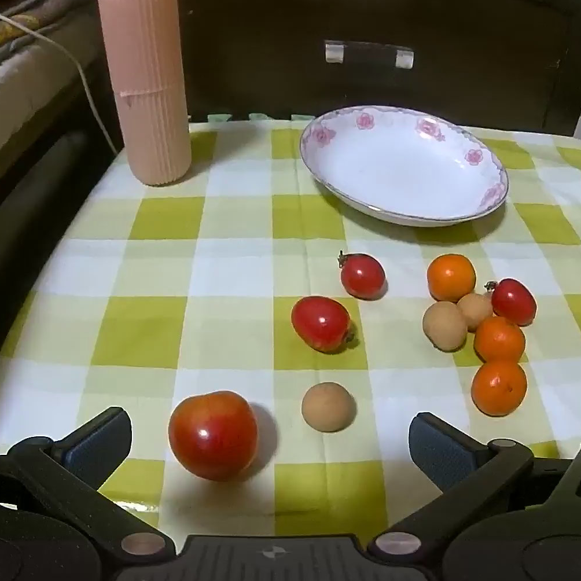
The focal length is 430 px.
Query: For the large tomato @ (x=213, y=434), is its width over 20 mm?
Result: yes
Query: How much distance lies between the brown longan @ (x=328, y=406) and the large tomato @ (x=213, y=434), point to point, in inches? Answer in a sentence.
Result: The Euclidean distance from the brown longan @ (x=328, y=406) to the large tomato @ (x=213, y=434) measures 2.5 in.
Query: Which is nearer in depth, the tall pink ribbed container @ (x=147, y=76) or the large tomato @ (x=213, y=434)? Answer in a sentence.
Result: In this photo, of the tall pink ribbed container @ (x=147, y=76) and the large tomato @ (x=213, y=434), the one closer to the camera is the large tomato.
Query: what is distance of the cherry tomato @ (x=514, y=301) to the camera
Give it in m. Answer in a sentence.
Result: The cherry tomato @ (x=514, y=301) appears at a camera distance of 0.259 m.
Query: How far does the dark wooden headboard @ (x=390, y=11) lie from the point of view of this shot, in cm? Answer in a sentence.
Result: The distance from the camera to the dark wooden headboard @ (x=390, y=11) is 34.5 cm.
